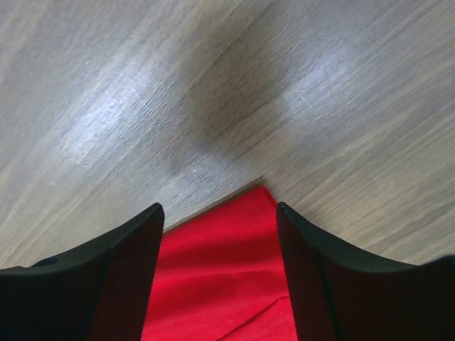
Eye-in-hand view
The straight-line distance between the gripper tips and the red cloth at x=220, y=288 is 72 millimetres.
